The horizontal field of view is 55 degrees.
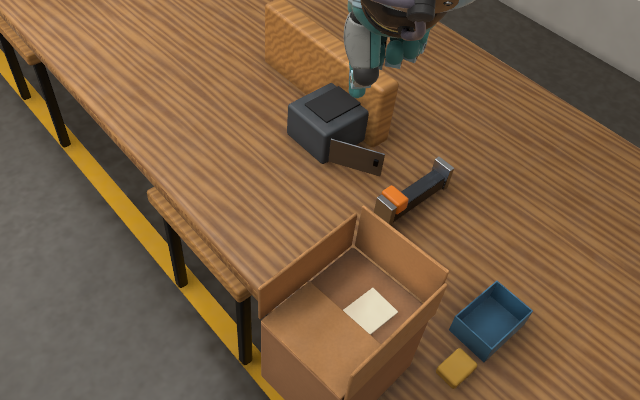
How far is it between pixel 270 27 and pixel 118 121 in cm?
46.1

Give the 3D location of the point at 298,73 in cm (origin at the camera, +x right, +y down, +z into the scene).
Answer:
(-5.7, -33.4, 161.8)

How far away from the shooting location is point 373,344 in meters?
0.950

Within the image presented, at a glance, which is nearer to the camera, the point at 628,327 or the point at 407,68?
the point at 628,327

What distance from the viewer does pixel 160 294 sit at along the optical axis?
2.058 m

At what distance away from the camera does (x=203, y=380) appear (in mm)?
1875

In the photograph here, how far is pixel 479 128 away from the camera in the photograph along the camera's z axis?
5.251ft

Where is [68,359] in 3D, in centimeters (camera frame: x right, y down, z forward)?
(-77.4, 49.1, 188.8)

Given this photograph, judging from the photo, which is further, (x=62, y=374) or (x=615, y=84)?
(x=615, y=84)

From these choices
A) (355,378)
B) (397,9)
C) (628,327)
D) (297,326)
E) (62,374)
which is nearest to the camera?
(397,9)

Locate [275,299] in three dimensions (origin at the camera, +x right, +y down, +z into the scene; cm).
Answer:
(-7.0, 15.6, 96.5)

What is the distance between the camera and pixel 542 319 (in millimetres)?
1240

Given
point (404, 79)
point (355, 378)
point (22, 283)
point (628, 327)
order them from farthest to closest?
point (22, 283) > point (404, 79) > point (628, 327) > point (355, 378)

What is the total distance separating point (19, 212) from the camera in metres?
2.237

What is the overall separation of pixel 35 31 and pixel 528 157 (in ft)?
4.570

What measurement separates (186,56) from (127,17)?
26.0 cm

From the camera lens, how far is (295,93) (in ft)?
5.379

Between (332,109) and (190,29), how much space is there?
605mm

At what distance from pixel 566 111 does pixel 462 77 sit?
295 millimetres

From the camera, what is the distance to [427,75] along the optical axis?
173.0cm

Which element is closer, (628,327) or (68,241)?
(628,327)

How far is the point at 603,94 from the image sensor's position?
2931 millimetres

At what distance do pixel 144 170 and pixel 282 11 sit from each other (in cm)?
53.5
